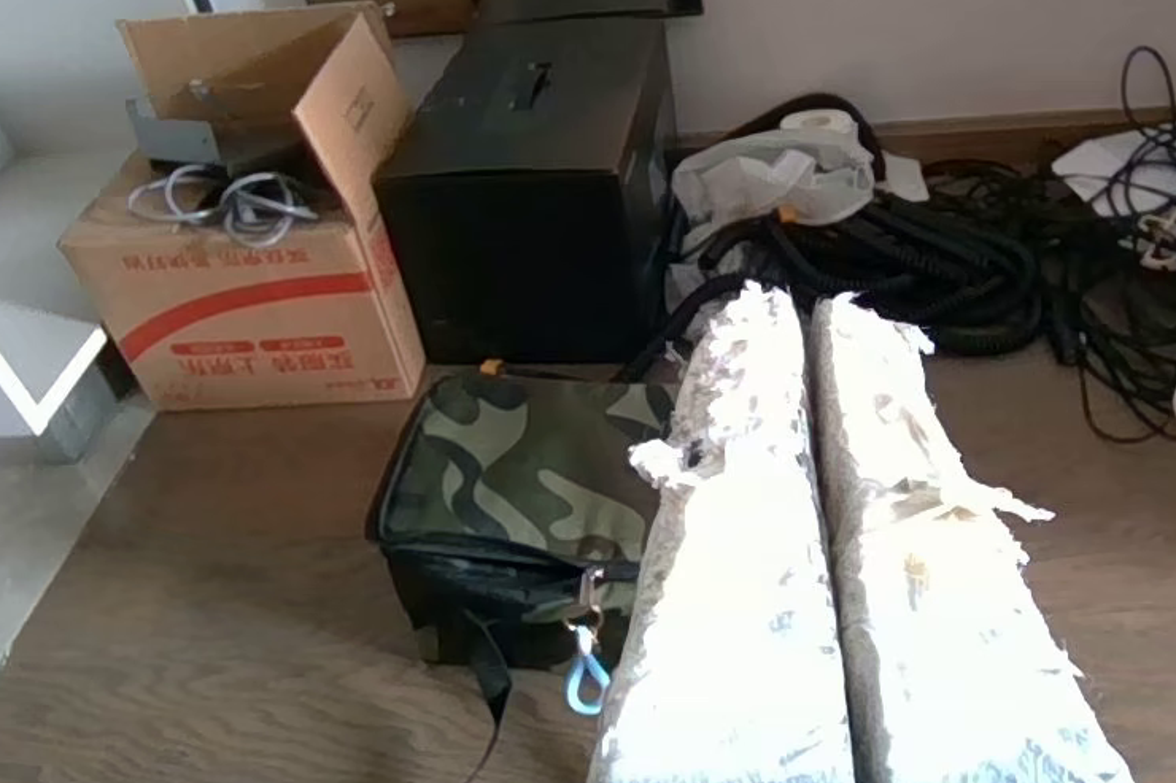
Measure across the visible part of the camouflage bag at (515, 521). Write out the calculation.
Actual size: about 23.7 cm
Opposite edges: (505, 660), (526, 378)
Size in pixels = sqrt((526 - 505)^2 + (660 - 378)^2) = 283 px
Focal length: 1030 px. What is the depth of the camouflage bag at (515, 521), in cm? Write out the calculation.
Distance from the camera = focal length * actual size / size in pixels = 1030 * 23.7 / 283 = 86.3 cm
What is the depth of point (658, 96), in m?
1.237
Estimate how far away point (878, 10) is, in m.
1.327
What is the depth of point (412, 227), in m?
1.076
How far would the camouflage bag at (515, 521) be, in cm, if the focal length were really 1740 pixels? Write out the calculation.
Distance from the camera = focal length * actual size / size in pixels = 1740 * 23.7 / 283 = 145.7 cm
